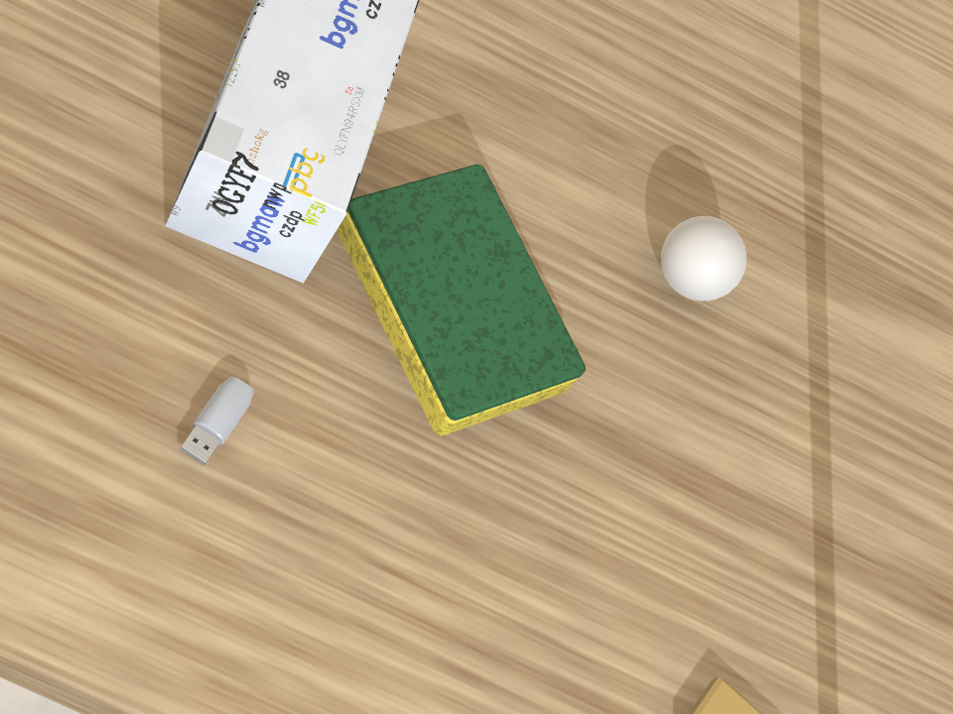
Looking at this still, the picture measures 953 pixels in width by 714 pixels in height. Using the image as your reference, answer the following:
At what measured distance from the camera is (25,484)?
75.2 cm

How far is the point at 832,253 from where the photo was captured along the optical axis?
0.948 metres

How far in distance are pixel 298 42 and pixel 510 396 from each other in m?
0.175

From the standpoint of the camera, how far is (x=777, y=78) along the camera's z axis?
38.70 inches

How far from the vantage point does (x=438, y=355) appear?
0.814m

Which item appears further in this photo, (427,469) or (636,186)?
(636,186)

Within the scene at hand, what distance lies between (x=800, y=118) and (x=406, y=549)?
33.4cm

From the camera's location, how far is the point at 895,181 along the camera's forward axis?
3.224ft

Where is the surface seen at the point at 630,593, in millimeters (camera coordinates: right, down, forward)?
(67, 103, 828)

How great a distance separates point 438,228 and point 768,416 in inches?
7.22

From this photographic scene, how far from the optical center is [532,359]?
2.723 ft

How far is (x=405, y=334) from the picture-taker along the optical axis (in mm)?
821

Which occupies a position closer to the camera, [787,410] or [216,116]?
[216,116]

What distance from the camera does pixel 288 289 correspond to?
83.0 centimetres

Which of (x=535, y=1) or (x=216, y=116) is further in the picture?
(x=535, y=1)

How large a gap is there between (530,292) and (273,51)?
0.155m

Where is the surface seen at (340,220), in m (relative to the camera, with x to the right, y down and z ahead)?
(-0.056, -0.056, 0.783)

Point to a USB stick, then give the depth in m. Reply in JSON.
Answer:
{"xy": [217, 419], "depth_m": 0.781}
